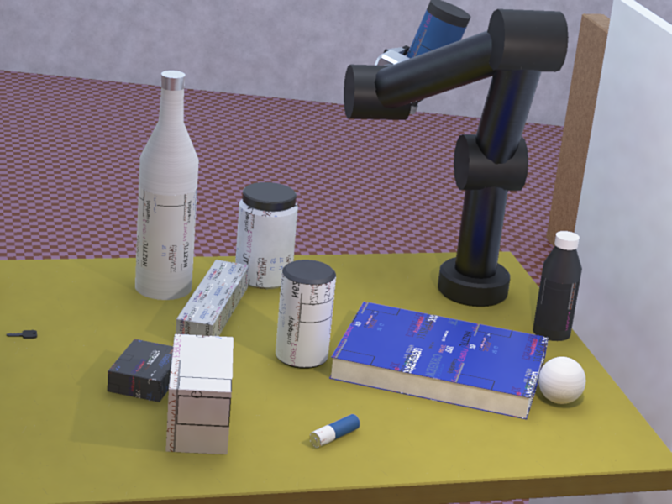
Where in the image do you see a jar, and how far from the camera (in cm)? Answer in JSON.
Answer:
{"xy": [266, 232], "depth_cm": 198.8}

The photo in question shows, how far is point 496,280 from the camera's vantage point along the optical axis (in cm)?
204.0

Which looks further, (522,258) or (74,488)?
(522,258)

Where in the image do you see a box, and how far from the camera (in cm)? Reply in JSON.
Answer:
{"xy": [142, 370], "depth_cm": 173.4}

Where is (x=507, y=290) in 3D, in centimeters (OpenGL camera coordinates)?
(23.8, -5.3, -205.9)

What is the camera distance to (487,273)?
204.0 cm

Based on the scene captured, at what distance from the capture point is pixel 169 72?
1889mm

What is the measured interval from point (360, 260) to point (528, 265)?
2.016 metres

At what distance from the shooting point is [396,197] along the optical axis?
446.6 centimetres

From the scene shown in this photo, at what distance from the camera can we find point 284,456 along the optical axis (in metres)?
1.645

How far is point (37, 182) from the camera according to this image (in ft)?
14.182

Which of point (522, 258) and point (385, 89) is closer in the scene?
point (385, 89)

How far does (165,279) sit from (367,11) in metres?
3.265

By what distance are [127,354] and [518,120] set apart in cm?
58.5

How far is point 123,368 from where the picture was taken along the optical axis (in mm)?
1735

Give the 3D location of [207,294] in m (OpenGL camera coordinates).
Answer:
(-0.167, -0.055, -1.919)

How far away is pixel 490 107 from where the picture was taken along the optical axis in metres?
1.915

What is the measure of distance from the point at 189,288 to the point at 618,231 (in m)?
0.611

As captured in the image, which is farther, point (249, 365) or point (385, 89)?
point (385, 89)
